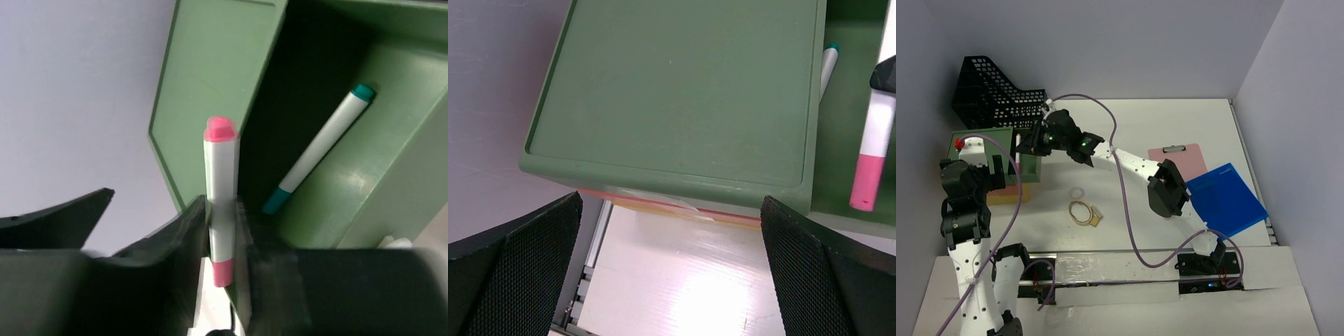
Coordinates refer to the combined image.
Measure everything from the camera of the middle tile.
farther from camera: the spot at (x=476, y=53) than the spot at (x=742, y=150)? Answer yes or no. Yes
How far is the spot at (x=625, y=0) from me, looking through this camera? In cm, please. 24.6 centimeters, roughly.
From the camera, how far is the spot at (x=661, y=91)? In cm, please. 21.4 centimeters.
Could you tell me how far apart the spot at (x=880, y=240) and the spot at (x=661, y=91) really are? In cm, please. It's about 30.0 centimeters.
The spot at (x=476, y=53) and the spot at (x=625, y=0): distance? In cm, please. Roughly 13.5 centimeters in a straight line.
I need to know which of the spot at (x=880, y=240) and the spot at (x=881, y=68) is farther from the camera. The farther one is the spot at (x=880, y=240).
Report the point-to-point distance between the spot at (x=742, y=150) and the spot at (x=583, y=323). In cm, please. Around 34.9 centimeters, point to point.
